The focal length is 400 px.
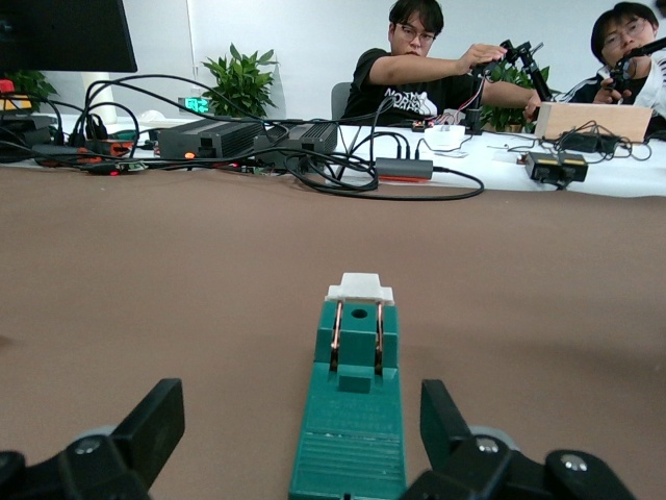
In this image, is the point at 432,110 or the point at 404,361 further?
the point at 432,110

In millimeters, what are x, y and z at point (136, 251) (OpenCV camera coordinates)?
(-193, -3, 389)

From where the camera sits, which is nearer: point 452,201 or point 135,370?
point 135,370

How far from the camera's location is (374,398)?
0.184 meters

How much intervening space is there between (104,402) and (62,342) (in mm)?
74

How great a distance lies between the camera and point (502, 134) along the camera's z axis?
1.181 m

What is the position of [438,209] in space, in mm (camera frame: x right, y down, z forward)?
(133, -58, 524)

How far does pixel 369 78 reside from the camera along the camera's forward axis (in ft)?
5.144

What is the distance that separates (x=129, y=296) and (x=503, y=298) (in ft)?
0.983

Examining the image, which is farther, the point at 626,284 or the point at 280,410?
the point at 626,284

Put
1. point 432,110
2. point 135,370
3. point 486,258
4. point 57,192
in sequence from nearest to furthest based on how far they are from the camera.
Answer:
point 135,370 → point 486,258 → point 57,192 → point 432,110

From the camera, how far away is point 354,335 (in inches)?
7.88

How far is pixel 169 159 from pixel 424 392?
2.077ft

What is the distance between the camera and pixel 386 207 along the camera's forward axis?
0.523 m

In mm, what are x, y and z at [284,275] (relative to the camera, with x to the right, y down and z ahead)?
(-45, 18, 354)

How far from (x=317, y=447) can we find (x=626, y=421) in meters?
0.174

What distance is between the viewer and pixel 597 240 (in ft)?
1.462

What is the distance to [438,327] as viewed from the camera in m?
0.290

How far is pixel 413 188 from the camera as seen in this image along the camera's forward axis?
0.607m

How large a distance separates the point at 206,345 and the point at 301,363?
6.5 centimetres

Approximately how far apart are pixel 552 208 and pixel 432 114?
1282mm

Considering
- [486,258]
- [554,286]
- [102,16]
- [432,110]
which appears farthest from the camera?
[432,110]

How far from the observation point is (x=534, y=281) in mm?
355
